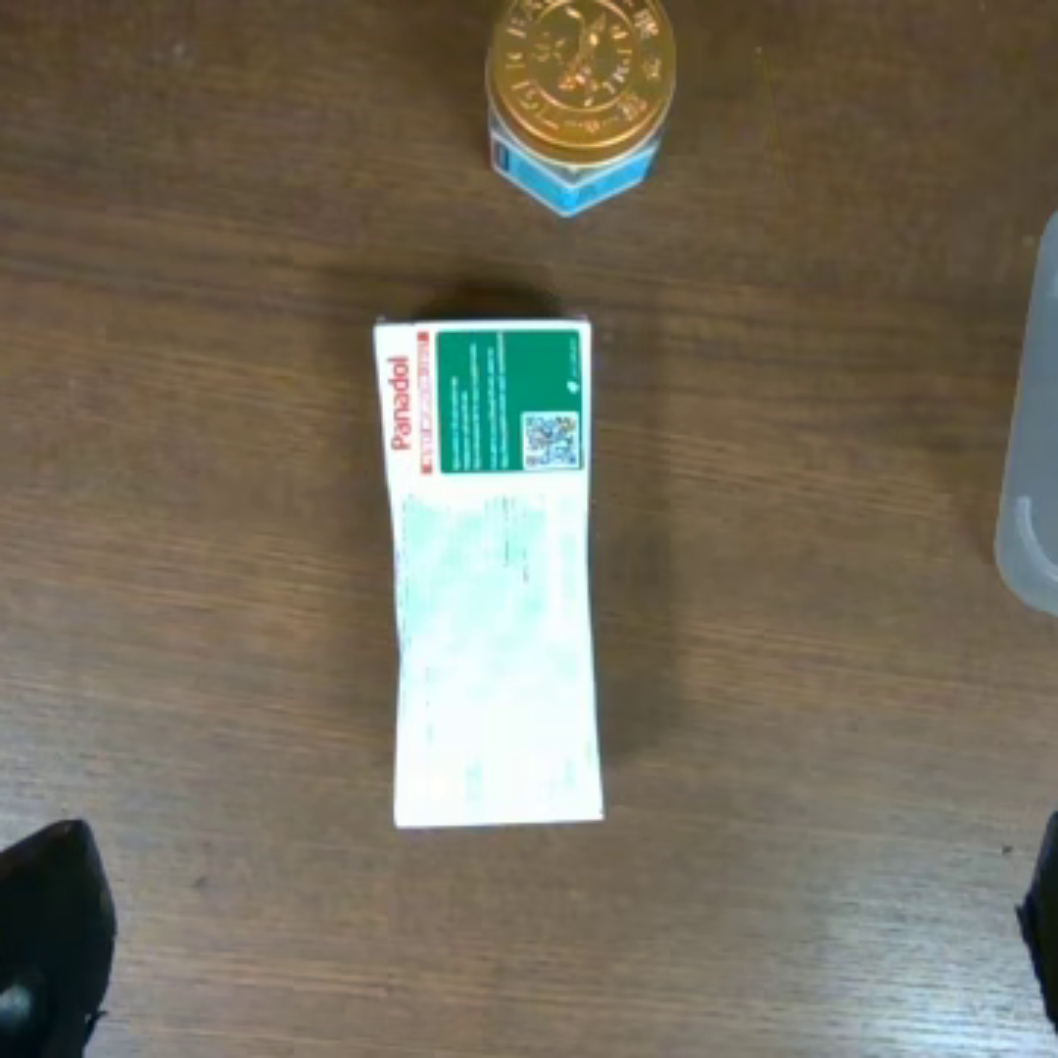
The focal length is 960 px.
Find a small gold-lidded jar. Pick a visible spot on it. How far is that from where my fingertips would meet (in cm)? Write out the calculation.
Where the fingertips would meet: pixel (570, 869), depth ≈ 9.5 cm
Small gold-lidded jar: pixel (580, 69), depth ≈ 19.9 cm
Ahead = object depth − fingertip depth = 19.9 − 9.5 = 10.4 cm
Right of the fingertips ≈ 0.1 cm
Down from the fingertips ≈ -13.0 cm
Straight-line distance = √(ahead² + right² + down²) = √(10.4² + 0.1² + (-13.0)²) = 16.6 cm
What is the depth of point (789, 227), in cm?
25.4
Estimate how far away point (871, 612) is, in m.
0.262
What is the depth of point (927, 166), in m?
0.255
